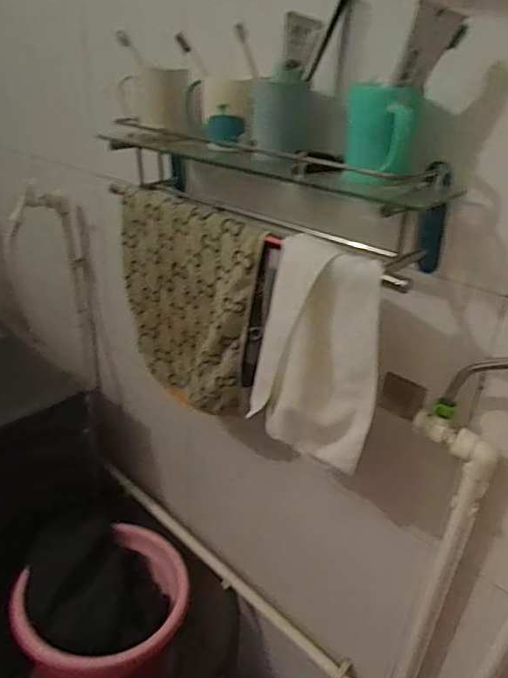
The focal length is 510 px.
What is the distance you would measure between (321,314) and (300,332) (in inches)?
1.56

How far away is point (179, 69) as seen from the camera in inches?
33.83

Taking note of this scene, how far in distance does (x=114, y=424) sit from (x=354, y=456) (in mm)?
928

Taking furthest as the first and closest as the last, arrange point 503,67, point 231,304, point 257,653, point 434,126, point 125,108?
point 257,653 → point 125,108 → point 231,304 → point 434,126 → point 503,67

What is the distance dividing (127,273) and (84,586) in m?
0.723

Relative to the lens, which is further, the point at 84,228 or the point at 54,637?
the point at 84,228

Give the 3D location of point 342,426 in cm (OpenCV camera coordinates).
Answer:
(12.7, 12.4, 73.4)

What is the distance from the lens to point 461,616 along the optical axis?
2.934 feet

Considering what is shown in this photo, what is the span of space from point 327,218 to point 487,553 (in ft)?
1.900

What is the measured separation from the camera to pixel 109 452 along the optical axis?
4.947 ft

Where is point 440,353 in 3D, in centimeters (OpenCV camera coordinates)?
(29.0, 2.2, 80.0)

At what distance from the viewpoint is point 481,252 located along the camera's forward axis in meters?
0.647

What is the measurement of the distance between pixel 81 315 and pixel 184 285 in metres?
0.725

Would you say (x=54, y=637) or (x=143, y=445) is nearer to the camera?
(x=54, y=637)

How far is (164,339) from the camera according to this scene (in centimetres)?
100.1

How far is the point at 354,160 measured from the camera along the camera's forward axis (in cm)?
64.2

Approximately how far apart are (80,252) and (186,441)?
0.602 meters

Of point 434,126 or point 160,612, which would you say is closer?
point 434,126

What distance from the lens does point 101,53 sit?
3.892 feet

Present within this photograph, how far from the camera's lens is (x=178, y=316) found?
3.045 feet

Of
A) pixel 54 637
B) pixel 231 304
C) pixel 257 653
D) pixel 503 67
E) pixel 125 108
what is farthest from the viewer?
pixel 257 653

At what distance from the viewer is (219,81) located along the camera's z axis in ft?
2.549

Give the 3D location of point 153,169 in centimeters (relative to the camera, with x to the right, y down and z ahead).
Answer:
(-19.6, -33.1, 99.4)
